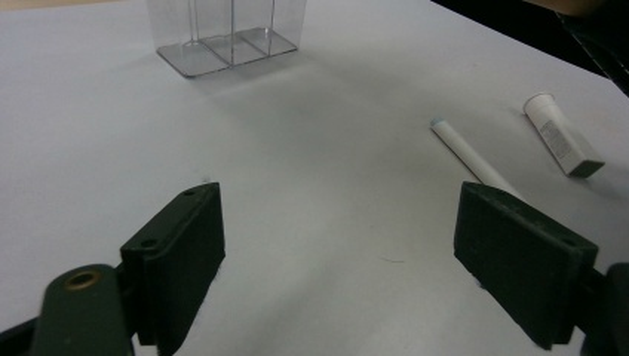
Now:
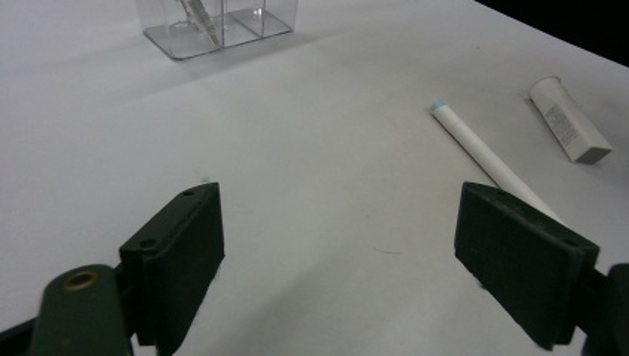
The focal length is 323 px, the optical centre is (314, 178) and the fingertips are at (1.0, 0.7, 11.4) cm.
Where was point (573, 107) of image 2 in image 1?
[567, 122]
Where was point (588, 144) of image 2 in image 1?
[581, 158]
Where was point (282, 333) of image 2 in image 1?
[289, 335]
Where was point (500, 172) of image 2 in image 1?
[497, 184]
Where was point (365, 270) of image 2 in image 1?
[369, 277]
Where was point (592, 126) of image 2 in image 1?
[585, 140]
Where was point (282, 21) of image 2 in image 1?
[288, 40]
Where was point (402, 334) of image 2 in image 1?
[407, 338]
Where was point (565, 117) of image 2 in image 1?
[559, 132]
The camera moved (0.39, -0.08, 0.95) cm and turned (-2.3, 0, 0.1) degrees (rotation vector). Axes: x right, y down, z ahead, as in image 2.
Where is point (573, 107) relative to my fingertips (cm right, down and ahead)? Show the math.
Same point in image 1: (567, 122)
Lens distortion: small
With the camera's turn undone = (567, 122) rotated by (2.3, 0, -0.1) degrees = (569, 108)
Parallax in x = 569 - 573 = -4 px, too small to triangulate
Depth ≈ 26.4 cm
Right of the camera ≈ 21.4 cm
Down from the camera ≈ -5.9 cm
From the fingertips = (right, down, depth) - fingertips = (21.4, -5.9, 26.4) - (1.0, 0.7, 11.4) = (20.4, -6.6, 15.0) cm
If I closed now, would that point be between the fingertips? no
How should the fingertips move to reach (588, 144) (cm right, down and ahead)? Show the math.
Same point in image 1: (581, 158)
Lens distortion: small
With the camera's turn undone = (581, 158) rotated by (2.3, 0, -0.1) degrees = (582, 144)
Parallax in x = 582 - 588 = -6 px, too small to triangulate
Depth ≈ 23.9 cm
Right of the camera ≈ 20.5 cm
Down from the camera ≈ -2.5 cm
From the fingertips = (right, down, depth) - fingertips = (20.5, -2.5, 23.9) - (1.0, 0.7, 11.4) = (19.5, -3.2, 12.5) cm
If I closed now, would that point be between the fingertips? no
